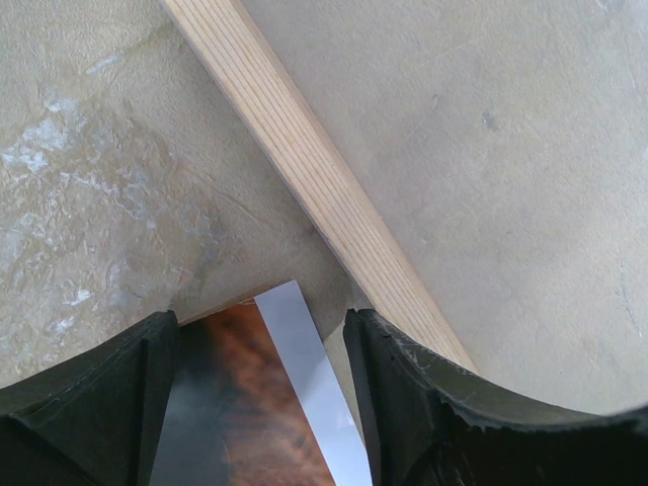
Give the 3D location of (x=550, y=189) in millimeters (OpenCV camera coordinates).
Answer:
(82, -19, 166)

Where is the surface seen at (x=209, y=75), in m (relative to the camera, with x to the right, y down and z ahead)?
(-0.036, -0.053, 0.134)

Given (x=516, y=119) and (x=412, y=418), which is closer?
(x=412, y=418)

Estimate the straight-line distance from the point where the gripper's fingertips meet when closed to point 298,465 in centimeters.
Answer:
5.7

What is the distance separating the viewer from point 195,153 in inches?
5.46

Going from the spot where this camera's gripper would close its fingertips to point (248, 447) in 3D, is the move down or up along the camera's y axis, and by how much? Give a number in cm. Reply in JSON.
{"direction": "down", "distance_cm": 4.7}

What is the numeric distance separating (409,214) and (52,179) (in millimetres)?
120

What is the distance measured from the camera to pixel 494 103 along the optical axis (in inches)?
6.07

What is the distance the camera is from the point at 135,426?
0.103 m

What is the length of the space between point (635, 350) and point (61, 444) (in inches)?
8.39

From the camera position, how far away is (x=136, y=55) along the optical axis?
0.129 meters

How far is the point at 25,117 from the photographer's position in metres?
0.126

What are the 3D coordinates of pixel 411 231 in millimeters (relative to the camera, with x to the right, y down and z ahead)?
(31, -4, 159)

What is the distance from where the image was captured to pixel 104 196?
136mm

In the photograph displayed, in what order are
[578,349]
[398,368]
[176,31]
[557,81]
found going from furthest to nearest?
[578,349] > [557,81] > [176,31] > [398,368]

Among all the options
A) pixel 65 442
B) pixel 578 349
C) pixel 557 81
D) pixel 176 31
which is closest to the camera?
pixel 65 442

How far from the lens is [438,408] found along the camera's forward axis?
0.075 metres

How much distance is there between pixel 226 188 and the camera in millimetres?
143

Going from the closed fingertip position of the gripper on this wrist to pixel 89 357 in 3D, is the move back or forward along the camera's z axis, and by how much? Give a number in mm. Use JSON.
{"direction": "back", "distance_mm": 52}

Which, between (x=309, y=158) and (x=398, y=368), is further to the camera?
(x=309, y=158)

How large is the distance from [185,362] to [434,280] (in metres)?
0.095

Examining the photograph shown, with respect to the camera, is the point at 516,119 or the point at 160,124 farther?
the point at 516,119

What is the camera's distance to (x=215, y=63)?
0.122 metres

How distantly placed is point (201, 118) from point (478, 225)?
104 mm

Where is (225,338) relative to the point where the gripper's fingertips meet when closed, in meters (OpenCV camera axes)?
(-0.014, 0.006, 0.000)

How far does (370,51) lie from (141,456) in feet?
0.446

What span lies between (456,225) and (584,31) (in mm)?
77
